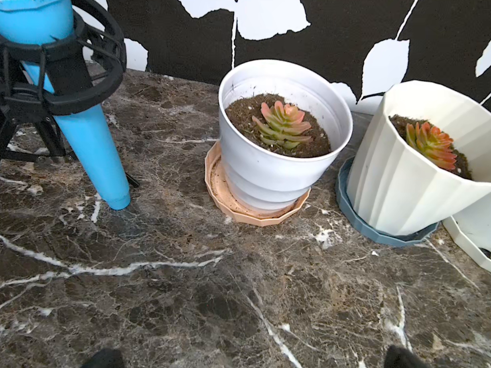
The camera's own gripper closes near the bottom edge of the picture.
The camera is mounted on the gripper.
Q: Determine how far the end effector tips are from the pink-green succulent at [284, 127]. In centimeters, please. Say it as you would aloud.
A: Twenty-one centimetres
